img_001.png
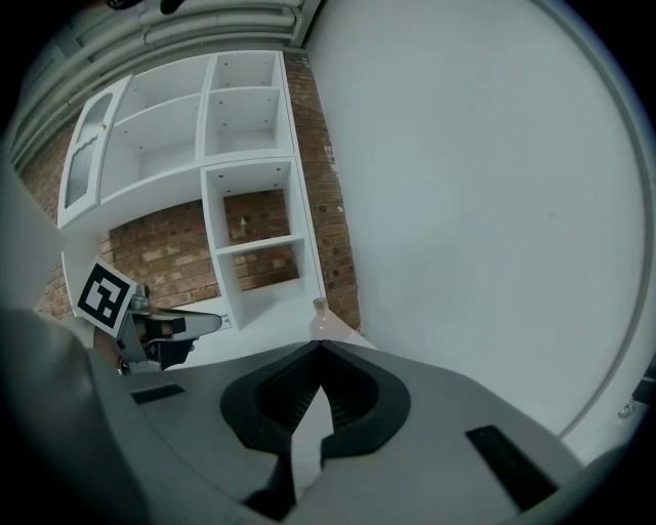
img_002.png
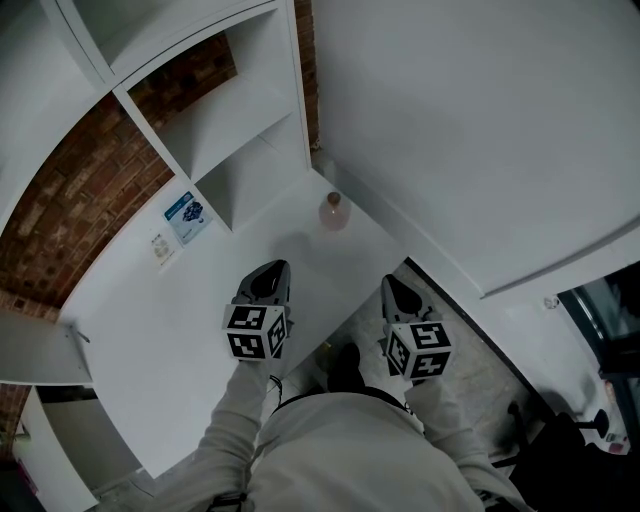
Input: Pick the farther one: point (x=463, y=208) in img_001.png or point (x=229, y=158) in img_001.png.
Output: Farther: point (x=229, y=158) in img_001.png
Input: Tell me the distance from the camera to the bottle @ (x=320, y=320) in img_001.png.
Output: Maybe 12.4 inches.
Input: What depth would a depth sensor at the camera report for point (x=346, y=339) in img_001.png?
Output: I'd estimate 12.9 inches.
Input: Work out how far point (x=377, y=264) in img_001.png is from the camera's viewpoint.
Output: It's about 26.2 inches away.
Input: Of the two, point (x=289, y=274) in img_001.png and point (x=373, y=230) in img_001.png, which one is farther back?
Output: Point (x=289, y=274) in img_001.png is further.
